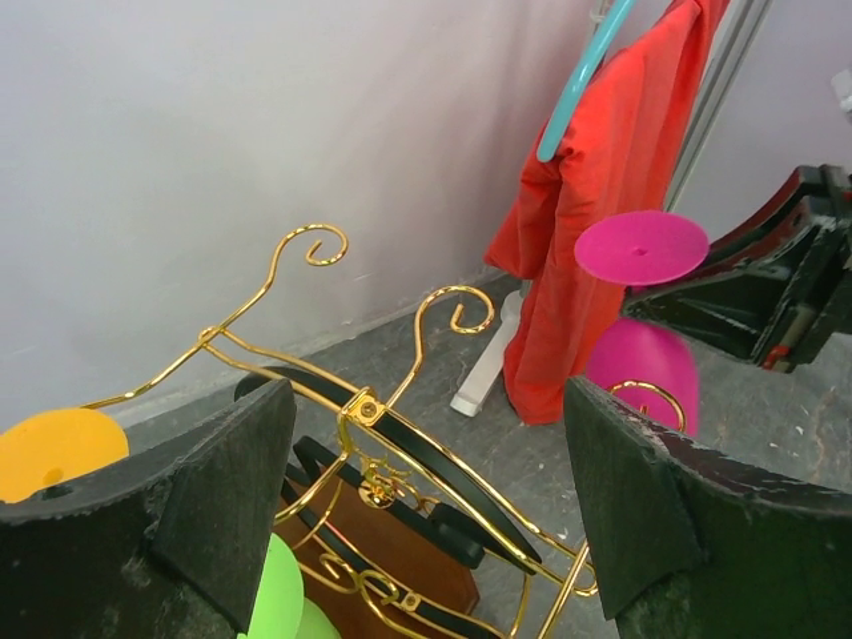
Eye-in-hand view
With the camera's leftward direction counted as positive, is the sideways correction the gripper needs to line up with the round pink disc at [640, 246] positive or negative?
negative
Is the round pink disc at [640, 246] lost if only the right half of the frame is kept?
no
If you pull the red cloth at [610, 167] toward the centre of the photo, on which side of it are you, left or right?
left
